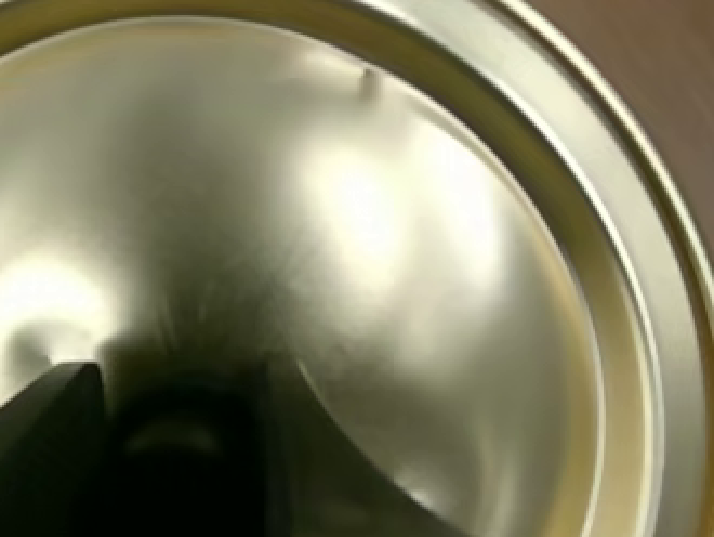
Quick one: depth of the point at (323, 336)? 15.0 centimeters from the camera.
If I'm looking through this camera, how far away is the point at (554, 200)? Maybe 14.9 centimeters.
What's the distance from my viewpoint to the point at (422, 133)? The camera is 14.9 centimeters from the point at (422, 133).
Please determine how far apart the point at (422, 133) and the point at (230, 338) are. ~5.0 centimeters
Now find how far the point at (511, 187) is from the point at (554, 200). The distance is about 0.8 centimeters.
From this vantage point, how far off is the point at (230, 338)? 14.8 centimeters, roughly.
